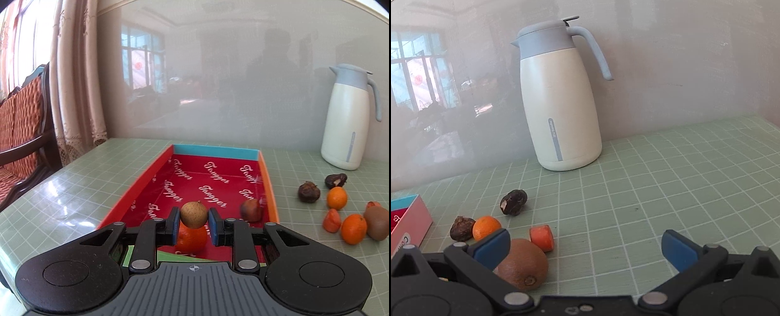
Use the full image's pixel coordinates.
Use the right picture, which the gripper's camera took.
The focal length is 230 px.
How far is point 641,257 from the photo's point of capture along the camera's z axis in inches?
8.24

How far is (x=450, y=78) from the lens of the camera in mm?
441

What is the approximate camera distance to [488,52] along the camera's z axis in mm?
429

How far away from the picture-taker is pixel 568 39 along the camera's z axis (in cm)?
34.5

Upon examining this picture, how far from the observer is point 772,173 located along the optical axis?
274 millimetres

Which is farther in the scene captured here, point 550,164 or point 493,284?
point 550,164

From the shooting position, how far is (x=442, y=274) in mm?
72

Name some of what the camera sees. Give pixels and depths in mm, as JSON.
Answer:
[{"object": "big white jug", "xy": [560, 103], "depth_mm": 360}, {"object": "wall", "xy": [686, 41], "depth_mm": 435}, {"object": "blue handle", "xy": [597, 52], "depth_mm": 348}, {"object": "green table", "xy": [702, 182], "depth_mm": 298}]

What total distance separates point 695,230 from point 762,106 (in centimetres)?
50.3

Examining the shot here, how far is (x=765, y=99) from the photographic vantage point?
485 mm

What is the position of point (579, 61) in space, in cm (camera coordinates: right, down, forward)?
(-1.0, -15.8, 36.3)

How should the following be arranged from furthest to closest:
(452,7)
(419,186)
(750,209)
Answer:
(419,186) > (452,7) > (750,209)

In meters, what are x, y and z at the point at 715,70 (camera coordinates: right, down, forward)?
(0.301, -0.209, 0.461)

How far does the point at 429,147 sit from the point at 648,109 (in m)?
0.531

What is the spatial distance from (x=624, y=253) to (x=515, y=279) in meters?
0.109

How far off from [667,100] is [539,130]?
28.9cm

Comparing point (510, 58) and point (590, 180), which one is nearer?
point (590, 180)

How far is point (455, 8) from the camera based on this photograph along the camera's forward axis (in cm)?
37.8
